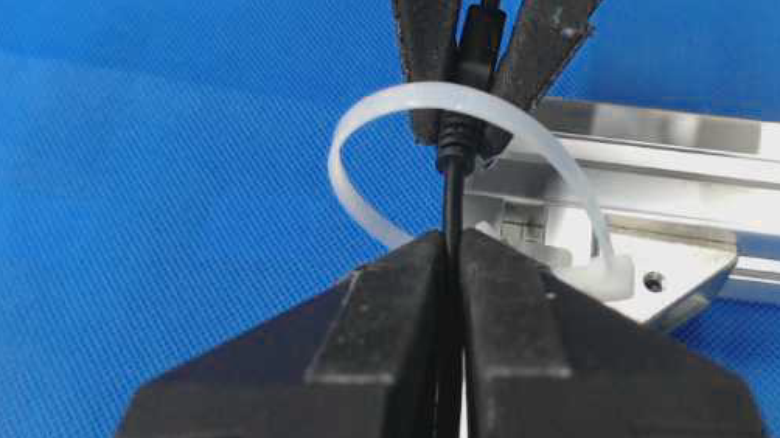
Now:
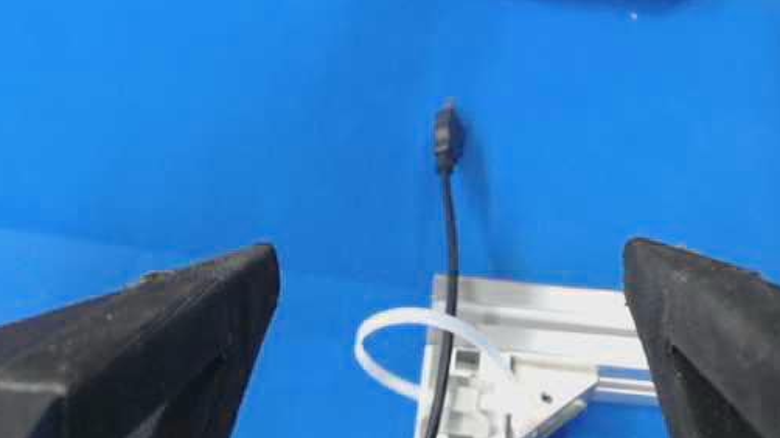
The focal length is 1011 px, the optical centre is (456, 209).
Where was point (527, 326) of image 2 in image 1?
[622, 171]
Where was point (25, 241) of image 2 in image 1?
out of view
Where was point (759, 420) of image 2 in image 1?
on the gripper
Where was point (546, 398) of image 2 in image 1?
[652, 284]
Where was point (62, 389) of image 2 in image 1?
on the gripper
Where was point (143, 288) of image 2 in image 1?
on the gripper
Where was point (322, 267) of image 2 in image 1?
[299, 90]
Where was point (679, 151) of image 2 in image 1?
out of view
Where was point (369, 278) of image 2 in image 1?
hidden
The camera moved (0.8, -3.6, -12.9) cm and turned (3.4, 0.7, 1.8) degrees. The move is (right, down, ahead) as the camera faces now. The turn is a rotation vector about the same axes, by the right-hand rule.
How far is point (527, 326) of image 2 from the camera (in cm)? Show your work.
Match in image 1: (622, 171)
Lens distortion: small
With the camera's turn undone = (622, 171) rotated by (-3.4, -0.7, -1.8) degrees = (609, 226)
Parallax in y = 226 − 326 = -100 px
Pixels from centre = 226 − 209 = 17 px
Depth = (focal length × move down − pixels from centre × move ahead) ÷ parallax = (1011 × (-3.6) − 17 × (-12.9)) ÷ (-100) = (-3639.6 − (-219.3)) ÷ (-100) = -3420.3 ÷ (-100) = 34.2 cm
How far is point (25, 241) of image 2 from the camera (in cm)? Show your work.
Match in image 1: out of view, so can't triangulate
Estimated depth ≈ 38.8 cm
